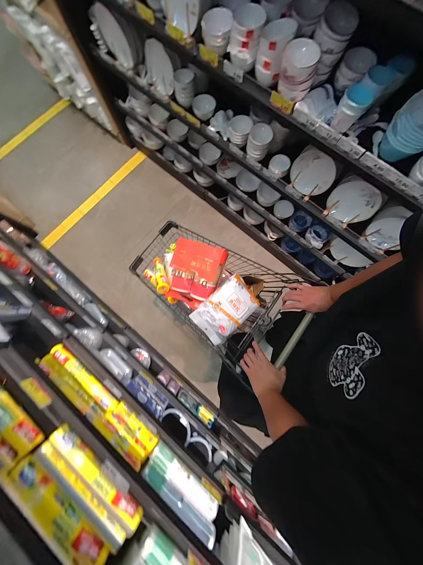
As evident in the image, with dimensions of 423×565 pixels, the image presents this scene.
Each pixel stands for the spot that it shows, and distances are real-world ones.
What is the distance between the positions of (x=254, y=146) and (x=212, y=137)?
11.55 inches

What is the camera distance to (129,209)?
1653mm

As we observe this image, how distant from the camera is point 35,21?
119.3 centimetres

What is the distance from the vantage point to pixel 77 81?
1.379 metres

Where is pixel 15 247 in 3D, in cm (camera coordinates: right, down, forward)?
(-130.2, -23.3, 120.4)

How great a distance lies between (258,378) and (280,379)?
69 mm

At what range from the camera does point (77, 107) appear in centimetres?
182.5

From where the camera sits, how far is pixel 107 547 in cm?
43.3

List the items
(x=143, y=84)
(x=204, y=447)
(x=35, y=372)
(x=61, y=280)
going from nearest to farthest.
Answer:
(x=35, y=372) < (x=204, y=447) < (x=143, y=84) < (x=61, y=280)

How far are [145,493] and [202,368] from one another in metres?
0.967

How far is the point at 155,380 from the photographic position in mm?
1045

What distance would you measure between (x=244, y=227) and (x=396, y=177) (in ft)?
3.325

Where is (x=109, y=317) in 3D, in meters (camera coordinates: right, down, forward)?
(-0.761, 0.264, 1.351)

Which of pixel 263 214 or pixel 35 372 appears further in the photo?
pixel 263 214

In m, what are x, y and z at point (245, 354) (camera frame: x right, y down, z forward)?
(0.128, 0.266, 0.671)

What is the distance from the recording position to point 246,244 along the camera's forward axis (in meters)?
1.539

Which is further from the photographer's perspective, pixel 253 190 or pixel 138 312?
pixel 138 312

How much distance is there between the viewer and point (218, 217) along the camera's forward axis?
5.318 feet

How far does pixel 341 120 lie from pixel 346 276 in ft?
2.876

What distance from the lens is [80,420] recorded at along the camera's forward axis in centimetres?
53.4

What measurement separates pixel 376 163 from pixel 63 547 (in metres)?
1.407

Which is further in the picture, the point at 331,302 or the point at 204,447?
the point at 204,447

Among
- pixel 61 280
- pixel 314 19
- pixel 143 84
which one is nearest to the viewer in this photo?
pixel 314 19
